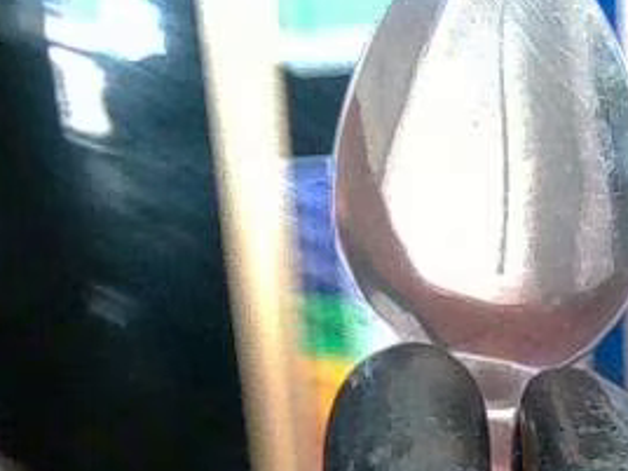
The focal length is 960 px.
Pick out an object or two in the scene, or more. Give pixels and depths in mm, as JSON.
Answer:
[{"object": "spoon bowl", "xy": [490, 151], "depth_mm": 112}]

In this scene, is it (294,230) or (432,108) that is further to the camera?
(294,230)

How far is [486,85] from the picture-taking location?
11.4 cm

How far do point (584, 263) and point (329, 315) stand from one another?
0.610ft

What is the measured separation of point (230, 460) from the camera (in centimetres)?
30.5

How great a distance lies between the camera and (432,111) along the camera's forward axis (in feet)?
0.378

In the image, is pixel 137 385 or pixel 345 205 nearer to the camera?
pixel 345 205

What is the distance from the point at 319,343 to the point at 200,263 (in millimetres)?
45

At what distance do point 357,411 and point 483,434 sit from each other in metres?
0.012

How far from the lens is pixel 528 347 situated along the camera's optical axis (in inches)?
4.31

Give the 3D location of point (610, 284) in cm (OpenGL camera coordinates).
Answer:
(3.5, -0.6, -10.8)

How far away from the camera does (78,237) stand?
311 mm

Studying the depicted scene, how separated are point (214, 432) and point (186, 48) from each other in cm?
11.9

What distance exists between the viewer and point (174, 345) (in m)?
0.306

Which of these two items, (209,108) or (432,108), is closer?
(432,108)

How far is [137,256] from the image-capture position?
306mm

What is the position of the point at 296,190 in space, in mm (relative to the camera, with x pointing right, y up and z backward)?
(-5, 13, -290)

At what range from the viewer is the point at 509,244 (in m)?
0.110
